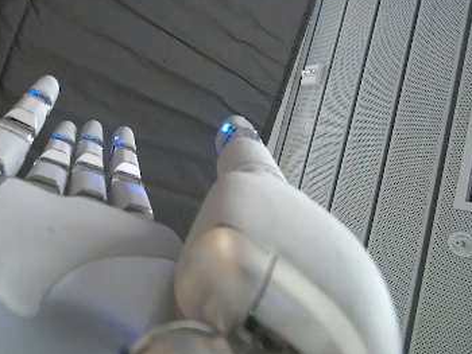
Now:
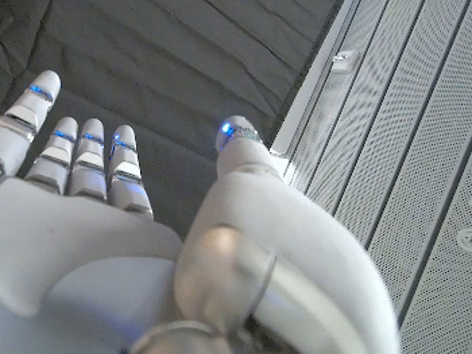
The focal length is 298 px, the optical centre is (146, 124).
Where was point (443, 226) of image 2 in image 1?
[432, 233]
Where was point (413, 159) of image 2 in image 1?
[392, 166]
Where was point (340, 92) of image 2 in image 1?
[312, 105]
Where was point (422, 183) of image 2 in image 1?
[405, 190]
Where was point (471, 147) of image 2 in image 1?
[445, 149]
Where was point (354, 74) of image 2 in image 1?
[322, 87]
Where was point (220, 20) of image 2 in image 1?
[191, 55]
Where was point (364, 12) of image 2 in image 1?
[324, 27]
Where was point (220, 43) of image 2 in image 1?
[194, 78]
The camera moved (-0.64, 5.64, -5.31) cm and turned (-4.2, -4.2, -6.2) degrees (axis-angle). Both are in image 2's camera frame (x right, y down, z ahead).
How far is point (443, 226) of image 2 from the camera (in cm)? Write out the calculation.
Match in image 1: (432, 233)
Lens distortion: small, but non-square pixels can throw off triangulation
Estimated depth ≈ 108.1 cm
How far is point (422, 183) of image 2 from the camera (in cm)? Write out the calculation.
Match in image 1: (405, 190)
Lens distortion: small, but non-square pixels can throw off triangulation
Estimated depth ≈ 119.3 cm
